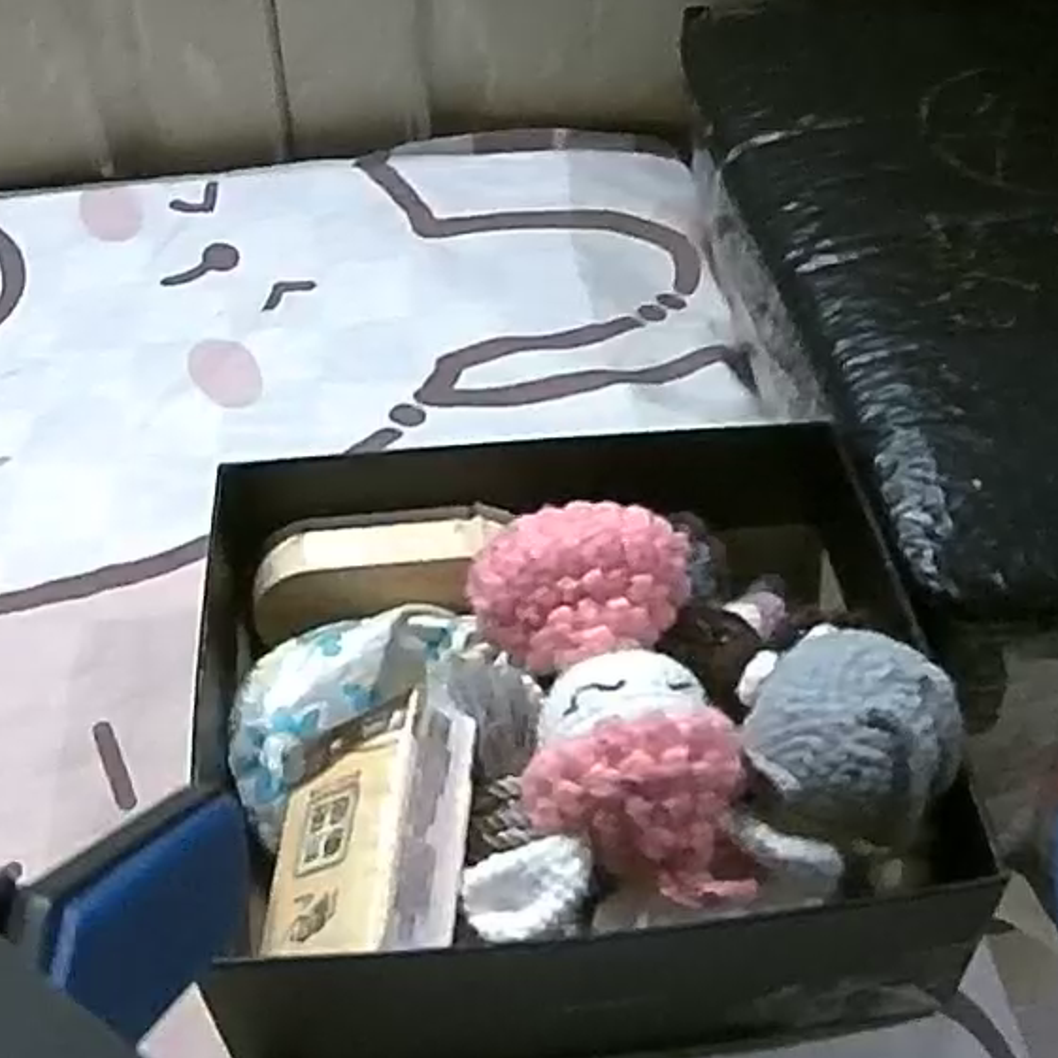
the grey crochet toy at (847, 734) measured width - 5.4 cm
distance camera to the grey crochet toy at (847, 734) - 33.3 cm
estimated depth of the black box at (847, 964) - 33.7 cm
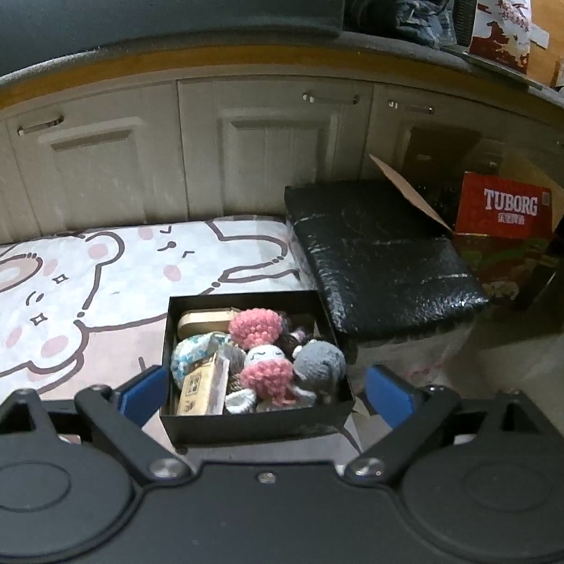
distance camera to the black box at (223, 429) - 32.7 cm
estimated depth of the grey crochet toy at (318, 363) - 34.0 cm
